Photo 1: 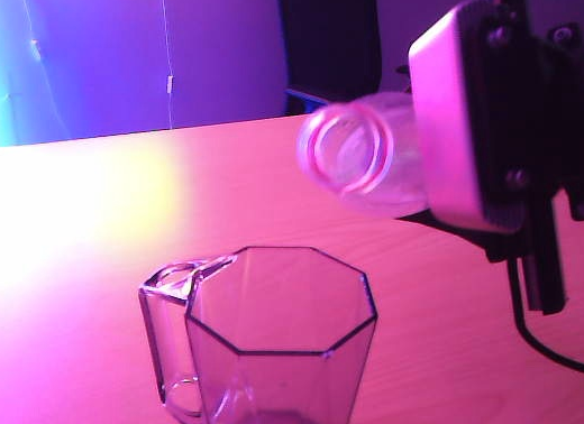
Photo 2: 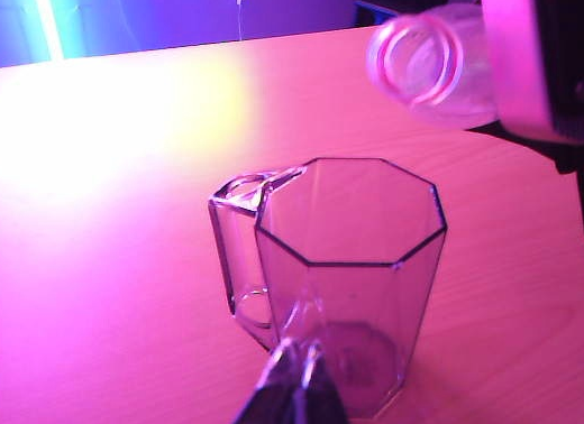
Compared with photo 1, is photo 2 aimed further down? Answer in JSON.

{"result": "yes"}

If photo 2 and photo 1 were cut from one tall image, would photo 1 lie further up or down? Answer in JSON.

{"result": "up"}

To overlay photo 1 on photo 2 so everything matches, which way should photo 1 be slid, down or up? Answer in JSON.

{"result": "up"}

